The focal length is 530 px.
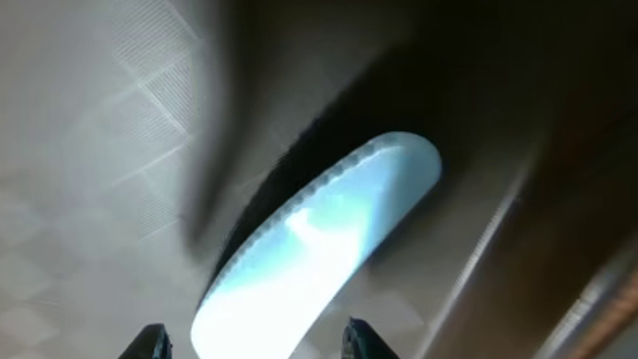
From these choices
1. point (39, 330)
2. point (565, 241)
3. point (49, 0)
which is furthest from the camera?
point (39, 330)

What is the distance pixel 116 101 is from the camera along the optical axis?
8.5 cm

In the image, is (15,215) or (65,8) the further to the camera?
(15,215)

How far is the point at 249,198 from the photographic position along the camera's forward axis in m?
0.10

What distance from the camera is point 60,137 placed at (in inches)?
3.54

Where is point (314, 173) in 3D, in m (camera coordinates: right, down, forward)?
(-0.001, -0.001, 0.093)

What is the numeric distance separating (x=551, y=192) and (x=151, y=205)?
0.07m

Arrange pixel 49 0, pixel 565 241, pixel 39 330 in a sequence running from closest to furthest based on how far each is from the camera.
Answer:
pixel 49 0
pixel 565 241
pixel 39 330

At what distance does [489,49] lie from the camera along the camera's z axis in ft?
0.26

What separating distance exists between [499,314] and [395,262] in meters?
0.03

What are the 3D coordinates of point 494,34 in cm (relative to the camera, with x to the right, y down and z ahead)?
(2.5, -2.1, 7.8)

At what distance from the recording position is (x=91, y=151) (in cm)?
9.1

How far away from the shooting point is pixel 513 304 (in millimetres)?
110

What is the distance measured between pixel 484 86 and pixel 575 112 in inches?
0.59

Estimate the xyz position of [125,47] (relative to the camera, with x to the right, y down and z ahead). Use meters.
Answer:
(-0.030, -0.021, 0.080)

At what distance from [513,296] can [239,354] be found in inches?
2.32

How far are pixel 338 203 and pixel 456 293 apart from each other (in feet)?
0.12

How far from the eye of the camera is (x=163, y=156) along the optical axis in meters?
0.09

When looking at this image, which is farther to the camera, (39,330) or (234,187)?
(39,330)

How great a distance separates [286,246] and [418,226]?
0.080 feet

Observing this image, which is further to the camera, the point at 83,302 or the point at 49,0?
the point at 83,302

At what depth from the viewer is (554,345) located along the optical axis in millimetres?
117

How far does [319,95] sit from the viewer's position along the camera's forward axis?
3.31 inches
